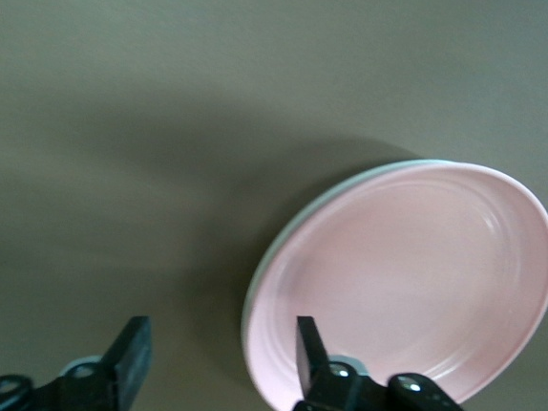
tool-frame up/down offset to the pink plate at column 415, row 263	up: 0.8 cm
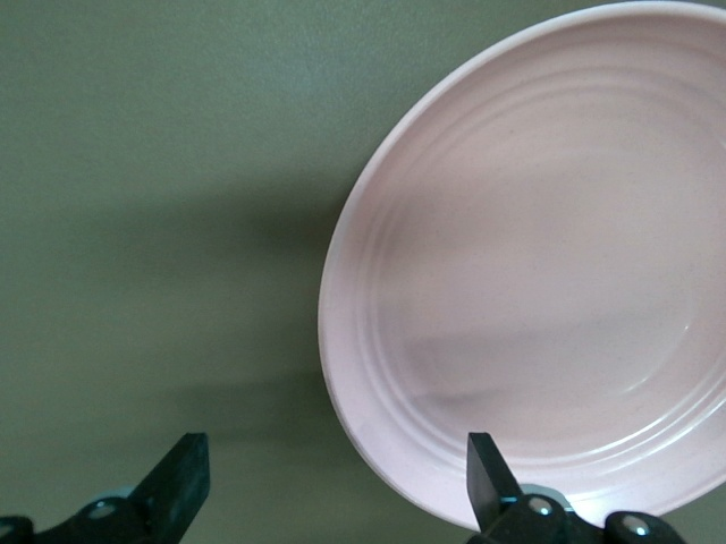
tool-frame up/down offset to the pink plate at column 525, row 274	up: 6.2 cm
